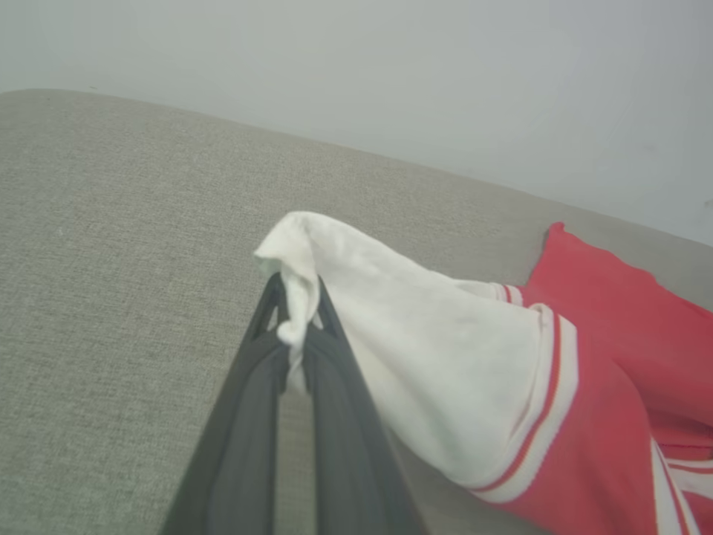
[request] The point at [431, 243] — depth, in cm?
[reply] 30.4 centimetres
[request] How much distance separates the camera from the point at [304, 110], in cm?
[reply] 56.2 centimetres
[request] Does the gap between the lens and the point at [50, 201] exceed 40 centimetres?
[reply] no
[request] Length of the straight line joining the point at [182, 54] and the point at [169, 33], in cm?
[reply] 3.0 centimetres
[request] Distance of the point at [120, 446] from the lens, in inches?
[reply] 5.6 inches
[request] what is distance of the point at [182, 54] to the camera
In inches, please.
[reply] 19.4 inches
